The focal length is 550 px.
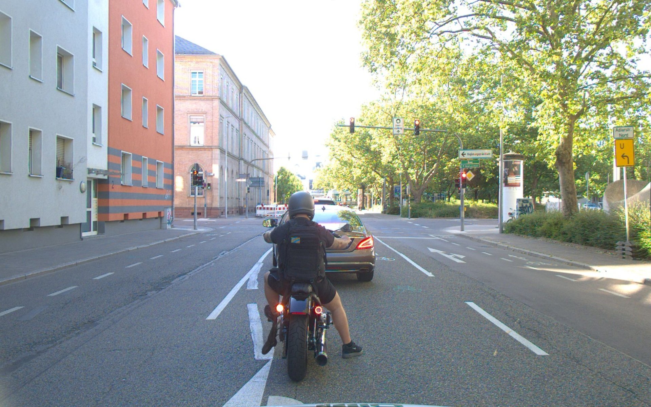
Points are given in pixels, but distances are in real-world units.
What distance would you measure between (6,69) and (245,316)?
11505 mm

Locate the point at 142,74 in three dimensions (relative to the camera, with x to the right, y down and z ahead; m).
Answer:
(-8.87, -5.66, 25.78)

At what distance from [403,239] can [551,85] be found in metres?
8.21

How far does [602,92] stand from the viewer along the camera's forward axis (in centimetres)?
2360

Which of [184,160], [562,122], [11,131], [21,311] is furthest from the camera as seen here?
[184,160]

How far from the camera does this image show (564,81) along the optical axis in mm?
17707

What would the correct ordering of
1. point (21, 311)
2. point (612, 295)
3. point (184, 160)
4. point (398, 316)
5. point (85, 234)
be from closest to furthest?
point (398, 316) < point (21, 311) < point (612, 295) < point (85, 234) < point (184, 160)

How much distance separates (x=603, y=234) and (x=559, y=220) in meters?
3.75

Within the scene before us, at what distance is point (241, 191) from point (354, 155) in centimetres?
2150

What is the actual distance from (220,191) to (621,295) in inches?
1652

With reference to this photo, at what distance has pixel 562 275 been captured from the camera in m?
12.1

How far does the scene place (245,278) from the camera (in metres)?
11.2

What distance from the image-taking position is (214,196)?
4808 cm

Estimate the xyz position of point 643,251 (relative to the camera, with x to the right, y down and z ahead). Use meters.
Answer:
(8.44, 1.33, 14.79)

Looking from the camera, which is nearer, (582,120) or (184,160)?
(582,120)

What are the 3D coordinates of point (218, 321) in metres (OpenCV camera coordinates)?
(-1.47, 1.51, 7.16)

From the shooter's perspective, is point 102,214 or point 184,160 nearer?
point 102,214

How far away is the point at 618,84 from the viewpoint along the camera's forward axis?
75.4ft

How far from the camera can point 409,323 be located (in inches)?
277

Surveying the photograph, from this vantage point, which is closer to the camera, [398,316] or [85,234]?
[398,316]

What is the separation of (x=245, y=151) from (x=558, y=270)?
5281cm

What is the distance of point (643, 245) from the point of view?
1465 centimetres

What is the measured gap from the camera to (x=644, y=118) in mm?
23816
